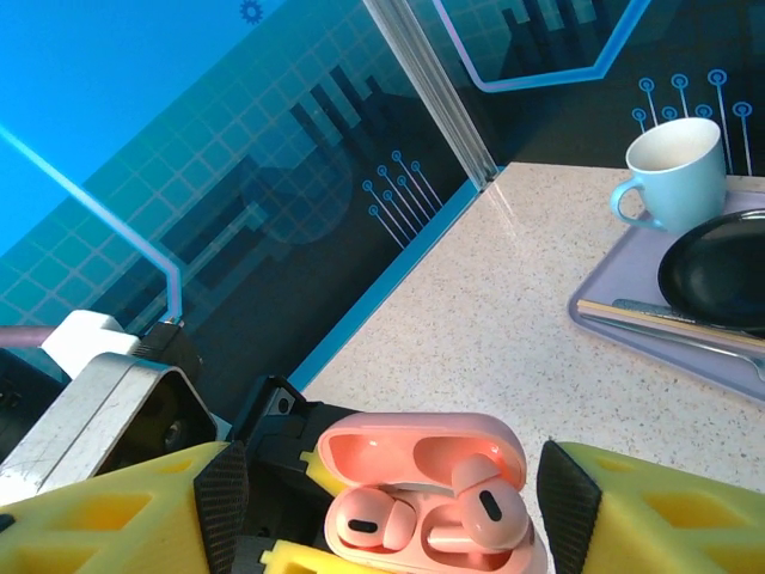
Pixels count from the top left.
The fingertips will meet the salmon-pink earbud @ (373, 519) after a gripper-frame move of 0cm to the left, 4cm down and 2cm forward.
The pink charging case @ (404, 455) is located 4cm from the end effector's fingertips.
